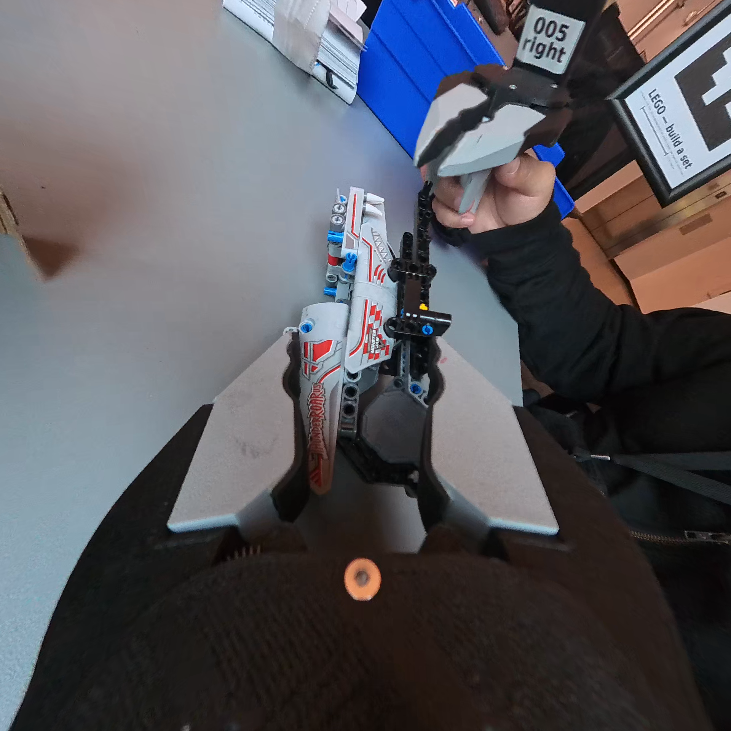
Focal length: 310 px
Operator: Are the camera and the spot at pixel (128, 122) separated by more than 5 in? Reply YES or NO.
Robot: YES
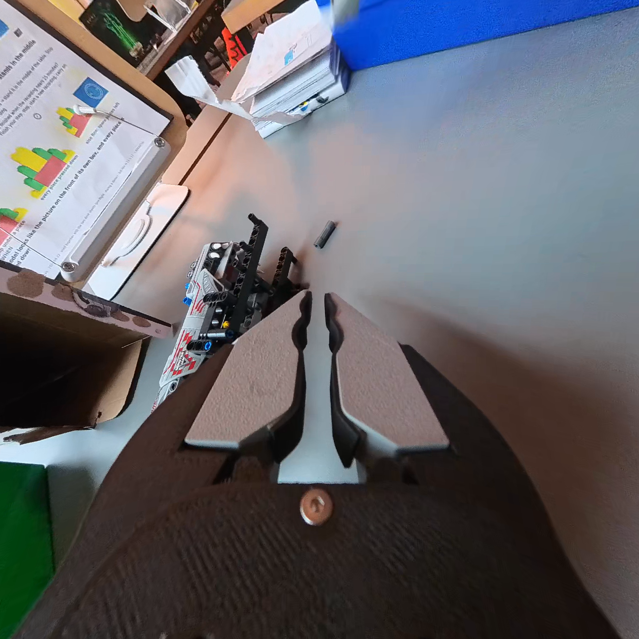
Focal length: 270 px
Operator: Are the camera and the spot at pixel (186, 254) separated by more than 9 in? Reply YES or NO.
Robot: YES
